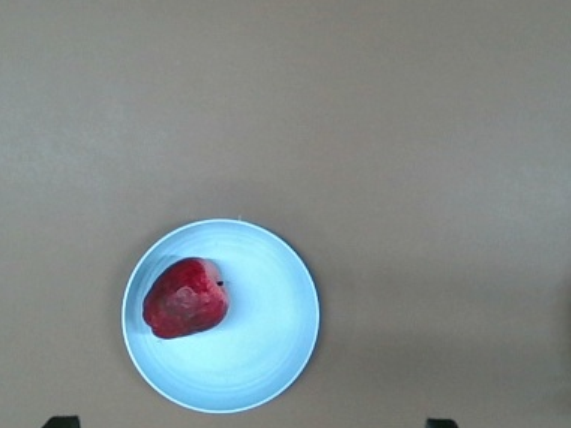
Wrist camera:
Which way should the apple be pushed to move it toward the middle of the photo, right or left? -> right
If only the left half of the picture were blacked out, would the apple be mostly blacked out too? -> yes
